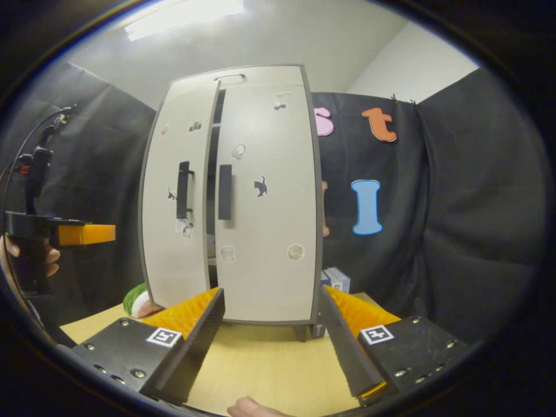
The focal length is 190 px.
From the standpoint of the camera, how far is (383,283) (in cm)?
88.9

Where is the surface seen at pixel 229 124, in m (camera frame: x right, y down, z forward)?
(-0.137, -0.276, 0.474)

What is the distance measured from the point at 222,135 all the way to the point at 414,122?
3.727 feet

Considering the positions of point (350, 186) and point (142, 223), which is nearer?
point (142, 223)

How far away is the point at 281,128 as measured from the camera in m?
0.459

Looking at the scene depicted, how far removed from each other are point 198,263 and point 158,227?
0.184 meters

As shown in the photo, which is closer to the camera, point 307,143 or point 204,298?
point 204,298

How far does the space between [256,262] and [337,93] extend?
117.4cm

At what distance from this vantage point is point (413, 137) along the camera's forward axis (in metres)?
0.818

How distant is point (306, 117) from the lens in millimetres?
460

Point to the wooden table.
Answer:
[263,370]

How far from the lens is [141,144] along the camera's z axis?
0.984 meters

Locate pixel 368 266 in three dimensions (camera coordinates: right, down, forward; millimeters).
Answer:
(507, 358, 898)

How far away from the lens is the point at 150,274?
458 millimetres

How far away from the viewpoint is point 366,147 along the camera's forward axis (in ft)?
2.928

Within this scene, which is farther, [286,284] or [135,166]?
[135,166]

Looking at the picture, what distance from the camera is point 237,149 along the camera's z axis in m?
0.466

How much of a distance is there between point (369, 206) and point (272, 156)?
2.219ft
